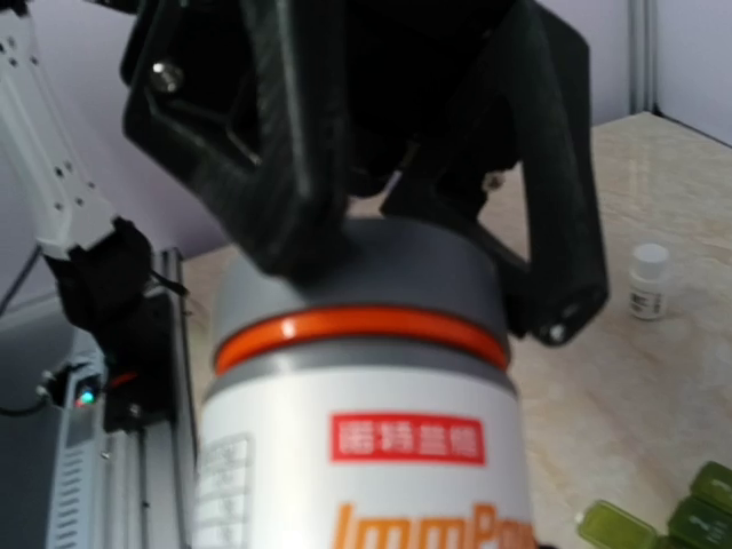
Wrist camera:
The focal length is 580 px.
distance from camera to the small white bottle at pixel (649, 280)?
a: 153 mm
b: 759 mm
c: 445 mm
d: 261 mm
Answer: c
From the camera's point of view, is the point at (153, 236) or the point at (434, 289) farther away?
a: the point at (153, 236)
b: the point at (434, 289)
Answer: a
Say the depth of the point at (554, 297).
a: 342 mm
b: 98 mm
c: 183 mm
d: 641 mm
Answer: b
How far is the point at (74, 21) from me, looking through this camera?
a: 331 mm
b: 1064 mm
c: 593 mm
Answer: c
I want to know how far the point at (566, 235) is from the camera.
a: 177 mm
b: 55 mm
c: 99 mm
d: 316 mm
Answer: c
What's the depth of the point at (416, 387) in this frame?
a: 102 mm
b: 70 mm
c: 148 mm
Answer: b
